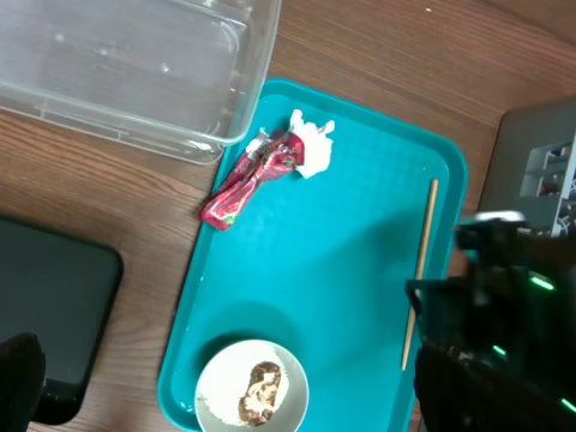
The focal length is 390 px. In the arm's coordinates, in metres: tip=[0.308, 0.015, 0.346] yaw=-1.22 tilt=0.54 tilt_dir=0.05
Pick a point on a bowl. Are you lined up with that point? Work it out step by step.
Bowl: at (226, 376)
Where the gripper would land: (174, 263)
Offset right in the image ≈ 0.059 m
Offset up in the image ≈ -0.122 m
Image right, in the arm's axes = (cos(yaw), sin(yaw)) = (cos(-1.22), sin(-1.22)) = (0.344, -0.939)
Image up, in the arm's axes = (-sin(yaw), cos(yaw)) = (0.939, 0.344)
Move = offset right × image right + offset up × image up = 0.059 × (0.344, -0.939) + (-0.122) × (0.939, 0.344) = (-0.094, -0.097) m
Goal = tip + move = (0.308, 0.015) + (-0.094, -0.097) = (0.214, -0.082) m
Distance to move = √((-0.094)² + (-0.097)²) = 0.135 m
Lined up (within 0.02 m)? 0.135 ≥ 0.02, so no
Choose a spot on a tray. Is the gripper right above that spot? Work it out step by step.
Tray: at (298, 276)
Where the gripper would land: (174, 263)
Offset right in the image ≈ 0.147 m
Offset up in the image ≈ -0.014 m
Image right, in the arm's axes = (cos(yaw), sin(yaw)) = (cos(-1.22), sin(-1.22)) = (0.344, -0.939)
Image up, in the arm's axes = (-sin(yaw), cos(yaw)) = (0.939, 0.344)
Move = offset right × image right + offset up × image up = 0.147 × (0.344, -0.939) + (-0.014) × (0.939, 0.344) = (0.037, -0.143) m
Goal = tip + move = (0.308, 0.015) + (0.037, -0.143) = (0.345, -0.128) m
Distance to move = √(0.037² + (-0.143)²) = 0.148 m
Lined up (within 0.02 m)? 0.148 ≥ 0.02, so no
